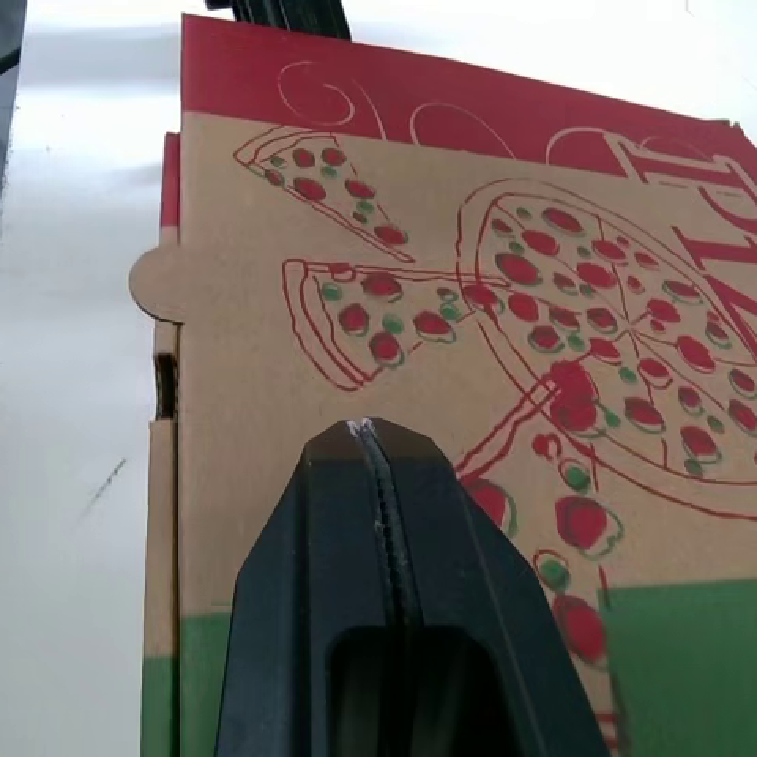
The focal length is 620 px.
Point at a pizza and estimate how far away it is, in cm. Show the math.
Pixel: (604, 330)
Edge pixels: (493, 184), (734, 516)
Apparent span = sqrt((734 - 493)**2 + (516 - 184)**2) = 410 px
True span ~ 9.8 cm
Depth = focal length * true span / apparent span = 620 * 9.8 / 410 = 14.8 cm
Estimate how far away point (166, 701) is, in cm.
7.8
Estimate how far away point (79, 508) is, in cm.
20.1
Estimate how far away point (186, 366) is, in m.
0.11
